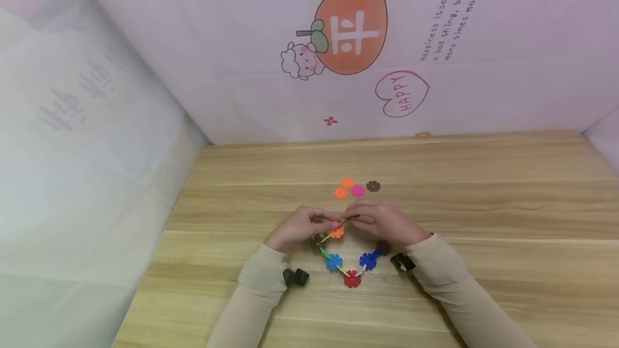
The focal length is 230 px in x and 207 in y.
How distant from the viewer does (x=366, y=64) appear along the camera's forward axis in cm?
44.4

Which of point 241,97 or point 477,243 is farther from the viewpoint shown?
point 241,97

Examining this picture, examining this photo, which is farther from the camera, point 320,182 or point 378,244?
point 320,182

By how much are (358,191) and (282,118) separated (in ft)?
0.923

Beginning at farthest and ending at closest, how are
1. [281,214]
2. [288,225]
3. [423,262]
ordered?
[281,214] → [288,225] → [423,262]

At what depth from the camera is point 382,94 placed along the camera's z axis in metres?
0.509

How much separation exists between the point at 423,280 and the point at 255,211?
37.0 centimetres

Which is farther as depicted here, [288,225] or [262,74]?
[262,74]

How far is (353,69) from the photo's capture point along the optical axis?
0.458 m

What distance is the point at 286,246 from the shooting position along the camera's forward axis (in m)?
0.412

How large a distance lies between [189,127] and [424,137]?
646 millimetres

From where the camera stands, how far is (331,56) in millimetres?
438

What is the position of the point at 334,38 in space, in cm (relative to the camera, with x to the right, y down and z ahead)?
(5.5, -26.7, 40.7)

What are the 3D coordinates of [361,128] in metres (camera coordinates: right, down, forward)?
(0.154, -0.133, 0.610)

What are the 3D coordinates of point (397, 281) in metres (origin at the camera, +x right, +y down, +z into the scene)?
(0.175, 0.225, 0.430)

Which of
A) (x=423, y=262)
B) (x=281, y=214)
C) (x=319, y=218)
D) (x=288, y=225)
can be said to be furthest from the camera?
(x=281, y=214)

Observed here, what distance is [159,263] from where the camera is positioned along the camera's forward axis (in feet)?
1.659

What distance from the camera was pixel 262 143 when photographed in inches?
26.72

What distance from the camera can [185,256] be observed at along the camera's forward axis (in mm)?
510

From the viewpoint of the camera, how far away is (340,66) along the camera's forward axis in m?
0.455

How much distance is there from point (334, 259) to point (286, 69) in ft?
1.422

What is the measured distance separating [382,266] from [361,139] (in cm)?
36.6

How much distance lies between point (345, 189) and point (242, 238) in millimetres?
271
